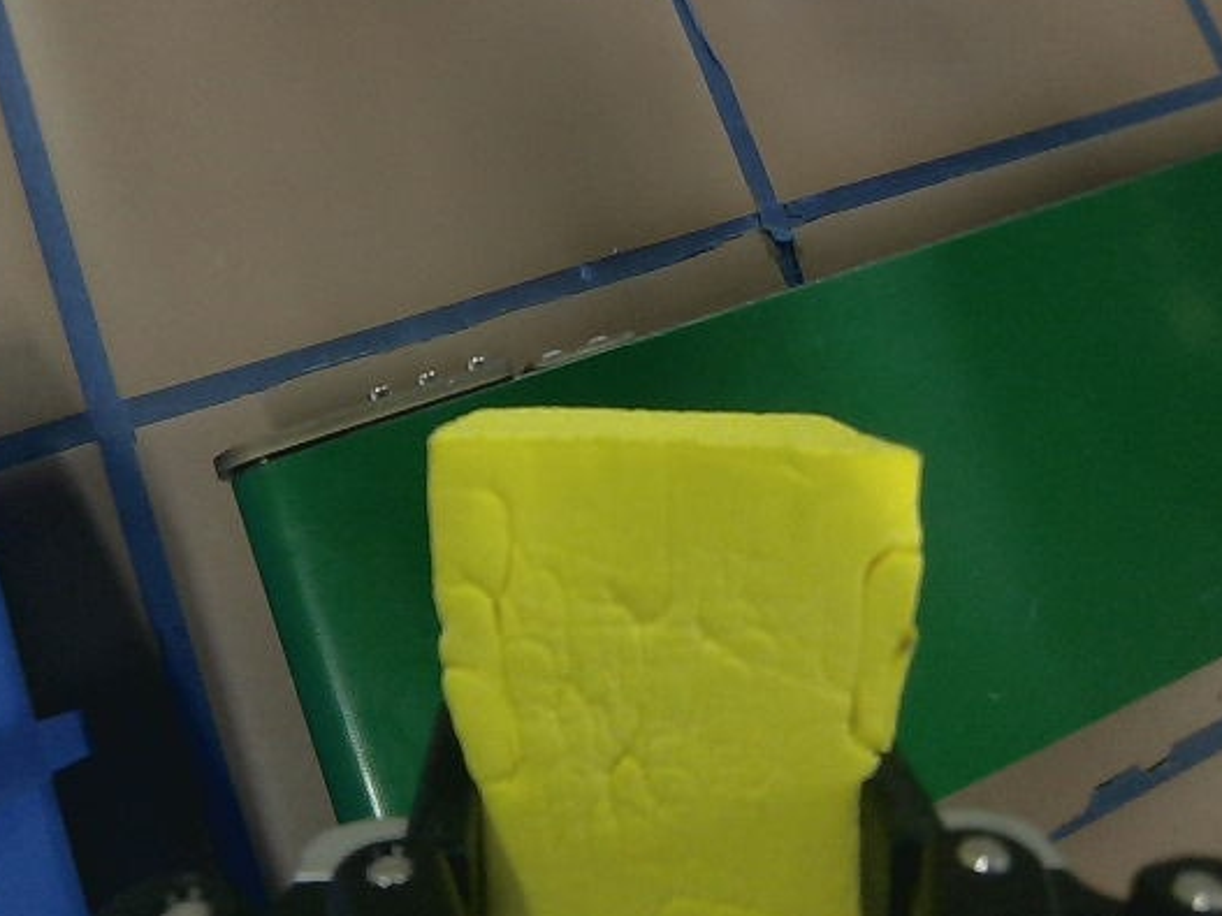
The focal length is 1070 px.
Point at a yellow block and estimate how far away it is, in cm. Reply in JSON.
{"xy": [678, 594], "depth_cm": 12.7}
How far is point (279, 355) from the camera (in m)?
0.353
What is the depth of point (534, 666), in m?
0.129
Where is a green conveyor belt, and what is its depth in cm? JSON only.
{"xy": [1088, 362], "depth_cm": 34.4}
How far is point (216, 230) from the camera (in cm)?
35.9
